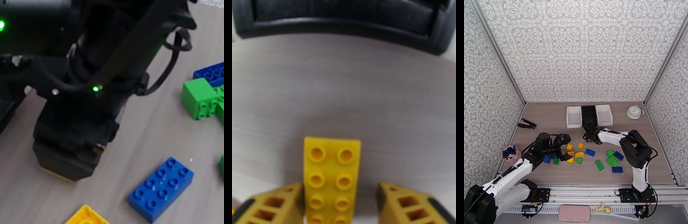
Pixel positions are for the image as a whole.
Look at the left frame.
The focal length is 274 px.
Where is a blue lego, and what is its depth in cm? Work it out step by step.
Pixel: (160, 189)
Edges: (148, 176), (174, 201)
Size in pixels = √((174 - 148)² + (201 - 176)²) = 36 px
Physical size ≈ 3.5 cm
Depth = focal length · physical size / size in pixels = 274 · 3.5 / 36 = 26.6 cm
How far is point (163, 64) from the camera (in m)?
0.40
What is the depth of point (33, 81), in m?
0.21
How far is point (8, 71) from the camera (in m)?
0.22
